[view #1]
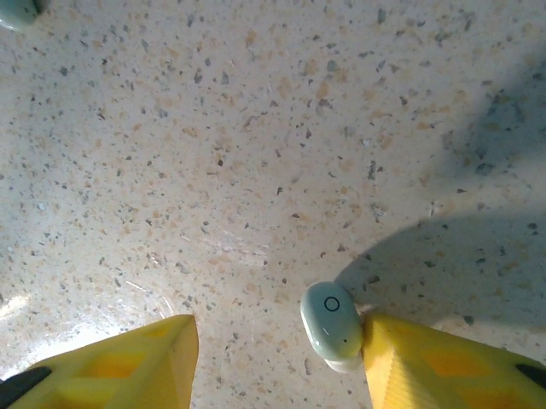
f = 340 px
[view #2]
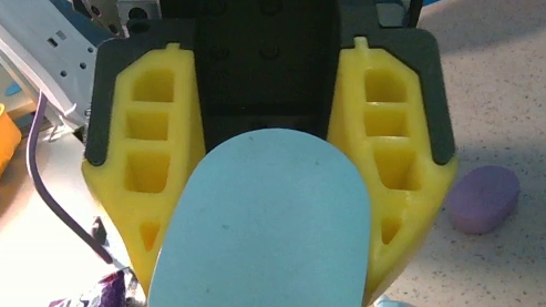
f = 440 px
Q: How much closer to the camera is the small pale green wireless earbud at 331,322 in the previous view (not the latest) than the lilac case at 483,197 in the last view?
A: 242 mm
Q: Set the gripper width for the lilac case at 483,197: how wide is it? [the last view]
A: ~61 mm
